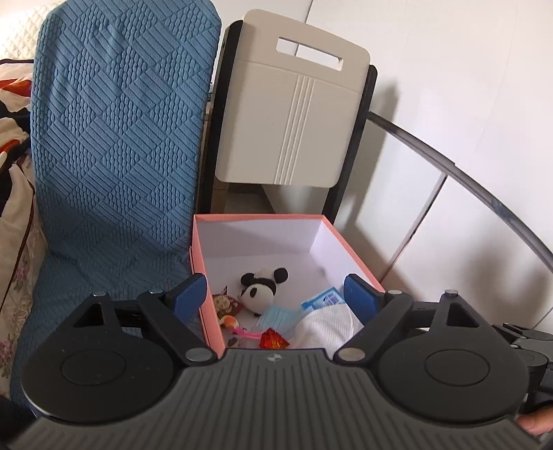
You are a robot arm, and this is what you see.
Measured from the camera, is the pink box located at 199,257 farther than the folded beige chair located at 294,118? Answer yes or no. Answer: no
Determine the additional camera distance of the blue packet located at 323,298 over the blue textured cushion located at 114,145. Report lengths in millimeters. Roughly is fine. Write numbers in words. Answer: ninety-five millimetres
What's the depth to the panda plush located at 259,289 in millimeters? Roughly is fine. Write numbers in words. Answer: four hundred fifty-two millimetres
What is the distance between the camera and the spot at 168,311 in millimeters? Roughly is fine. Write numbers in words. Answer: eighty-two millimetres
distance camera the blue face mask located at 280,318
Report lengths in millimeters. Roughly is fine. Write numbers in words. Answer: four hundred sixty-nine millimetres
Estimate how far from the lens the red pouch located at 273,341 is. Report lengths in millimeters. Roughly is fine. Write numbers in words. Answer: three hundred eighty-four millimetres
